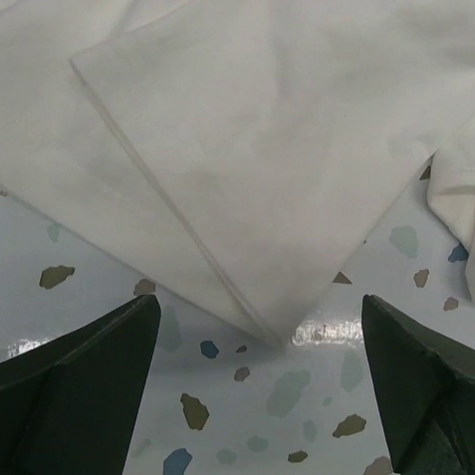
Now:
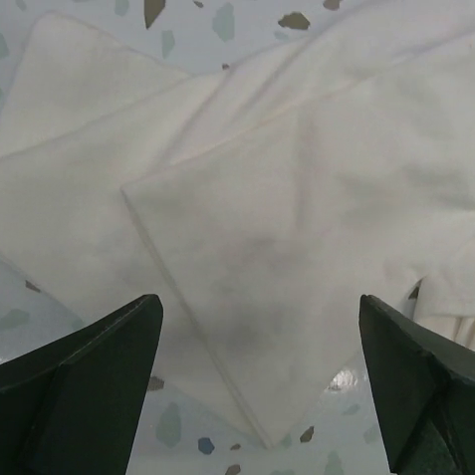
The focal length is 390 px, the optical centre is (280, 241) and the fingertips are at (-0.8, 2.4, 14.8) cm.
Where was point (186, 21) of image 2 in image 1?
out of view
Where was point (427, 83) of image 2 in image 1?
out of view
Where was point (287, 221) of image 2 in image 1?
[269, 93]
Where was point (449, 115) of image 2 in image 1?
out of view
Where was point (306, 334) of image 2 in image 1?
[307, 223]
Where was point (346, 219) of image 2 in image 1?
[337, 87]
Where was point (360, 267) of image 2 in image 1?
[362, 144]
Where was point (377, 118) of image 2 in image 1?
out of view
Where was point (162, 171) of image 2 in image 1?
[116, 38]
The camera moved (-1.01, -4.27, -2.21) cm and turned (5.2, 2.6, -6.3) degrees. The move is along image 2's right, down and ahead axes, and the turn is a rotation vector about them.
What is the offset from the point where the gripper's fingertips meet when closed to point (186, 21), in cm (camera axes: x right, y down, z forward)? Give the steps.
Same point in image 1: out of view, so can't triangulate
Depth ≈ 20.6 cm
Right of the camera ≈ -5.0 cm
Down from the camera ≈ -11.8 cm
Offset = (right, down, depth) − fingertips = (-5.0, -11.8, 20.6) − (-0.8, 2.4, 14.8) = (-4.2, -14.2, 5.8) cm
If I closed now, would that point be between the fingertips? no
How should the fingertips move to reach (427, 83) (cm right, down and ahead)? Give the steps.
Same point in image 1: out of view, so can't triangulate
Depth ≈ 20.5 cm
Right of the camera = (x − centre x) × depth / focal length = (427 − 280) × 20.5 / 390 = 7.7 cm
Down from the camera = (y − centre y) × depth / focal length = (83 − 241) × 20.5 / 390 = -8.3 cm
Offset = (right, down, depth) − fingertips = (7.7, -8.3, 20.5) − (-0.8, 2.4, 14.8) = (8.5, -10.7, 5.7) cm
If I closed now, would that point be between the fingertips? no
